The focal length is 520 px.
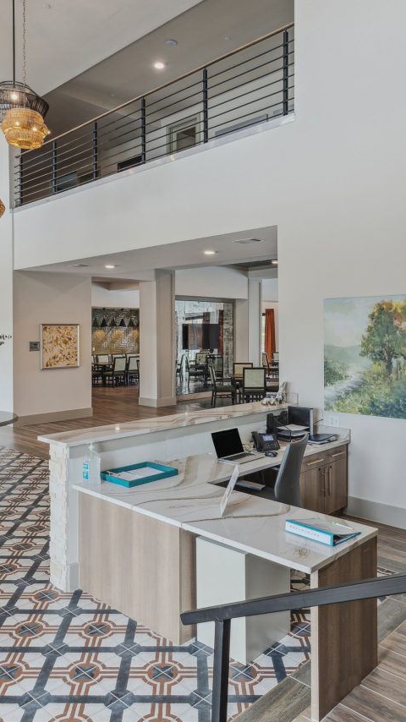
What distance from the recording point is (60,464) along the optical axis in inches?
143

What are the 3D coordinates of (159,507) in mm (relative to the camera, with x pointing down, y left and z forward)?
(838, 249, 2997)

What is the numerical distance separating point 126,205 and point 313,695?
6.20m

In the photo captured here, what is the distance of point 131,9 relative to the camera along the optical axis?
694cm

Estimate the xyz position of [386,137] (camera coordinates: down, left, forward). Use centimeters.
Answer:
(-194, -159, 442)

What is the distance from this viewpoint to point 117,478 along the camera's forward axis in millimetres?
3454

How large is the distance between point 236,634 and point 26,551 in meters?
2.24

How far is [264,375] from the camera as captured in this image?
10.9m

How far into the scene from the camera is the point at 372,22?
4461 mm

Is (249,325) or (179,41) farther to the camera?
(249,325)

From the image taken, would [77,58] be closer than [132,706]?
No

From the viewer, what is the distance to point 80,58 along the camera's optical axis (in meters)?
8.25

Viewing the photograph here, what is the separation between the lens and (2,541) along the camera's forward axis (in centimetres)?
460

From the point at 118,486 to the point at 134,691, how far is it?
116 cm

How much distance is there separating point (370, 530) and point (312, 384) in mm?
2571

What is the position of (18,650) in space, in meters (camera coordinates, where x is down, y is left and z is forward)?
(1.63, 1.04, 2.99)

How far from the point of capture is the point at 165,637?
305cm

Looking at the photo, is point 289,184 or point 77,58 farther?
point 77,58

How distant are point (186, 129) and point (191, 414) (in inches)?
255

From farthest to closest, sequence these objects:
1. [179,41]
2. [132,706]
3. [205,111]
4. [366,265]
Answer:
1. [179,41]
2. [205,111]
3. [366,265]
4. [132,706]

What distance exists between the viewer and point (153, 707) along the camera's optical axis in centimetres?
250

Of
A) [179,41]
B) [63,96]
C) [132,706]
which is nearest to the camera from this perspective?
[132,706]

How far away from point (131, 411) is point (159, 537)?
28.4 ft
